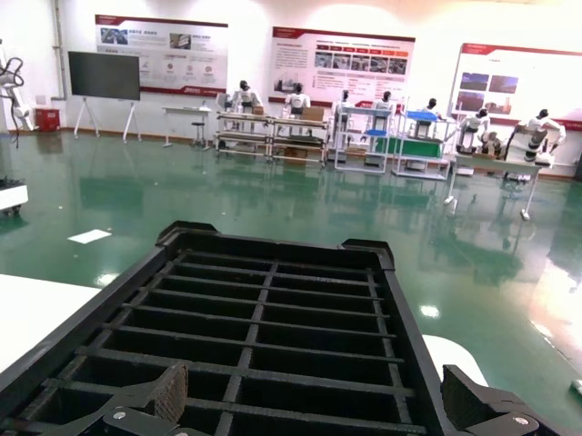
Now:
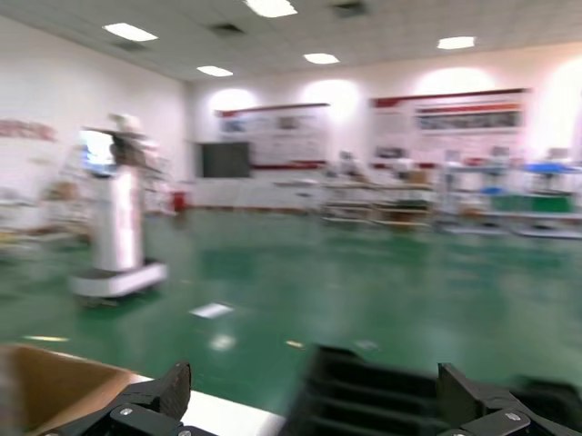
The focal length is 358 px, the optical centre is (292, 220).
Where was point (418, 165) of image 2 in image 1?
[314, 103]
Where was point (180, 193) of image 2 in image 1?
[50, 111]
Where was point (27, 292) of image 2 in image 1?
out of view
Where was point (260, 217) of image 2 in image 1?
[150, 145]
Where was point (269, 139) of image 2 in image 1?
[160, 58]
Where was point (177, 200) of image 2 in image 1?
[46, 119]
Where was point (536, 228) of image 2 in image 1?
[409, 170]
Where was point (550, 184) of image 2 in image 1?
[428, 132]
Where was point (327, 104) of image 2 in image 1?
[226, 26]
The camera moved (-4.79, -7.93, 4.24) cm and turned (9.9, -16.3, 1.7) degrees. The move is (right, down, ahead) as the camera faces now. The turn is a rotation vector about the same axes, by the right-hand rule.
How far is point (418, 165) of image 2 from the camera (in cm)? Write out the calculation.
Same point in image 1: (314, 103)
Lens distortion: small
Without the rotation = (314, 103) rotated by (-9.9, 16.3, -1.7) degrees = (415, 162)
Shift in x = 415 - 418 = -3 px, too small to triangulate
Depth: about 699.8 cm
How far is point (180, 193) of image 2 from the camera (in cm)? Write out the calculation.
Same point in image 1: (50, 111)
Lens distortion: small
Without the rotation = (50, 111) rotated by (-9.9, 16.3, -1.7) degrees = (181, 190)
Shift in y = 190 - 193 = -3 px, too small to triangulate
Depth: about 873.6 cm
